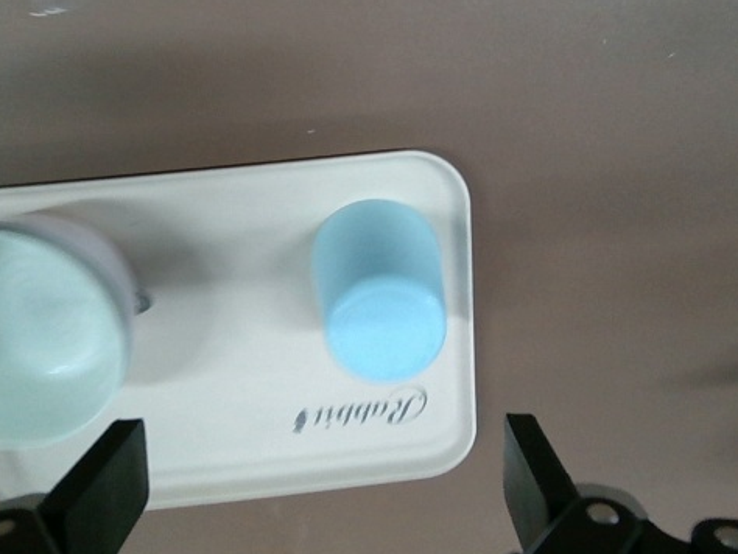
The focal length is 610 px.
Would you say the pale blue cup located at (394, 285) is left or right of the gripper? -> Right.
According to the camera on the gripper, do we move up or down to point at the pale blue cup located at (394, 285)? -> Up.
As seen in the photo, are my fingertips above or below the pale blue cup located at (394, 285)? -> Below.
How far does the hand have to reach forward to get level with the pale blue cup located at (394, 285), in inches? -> 3.6 inches.
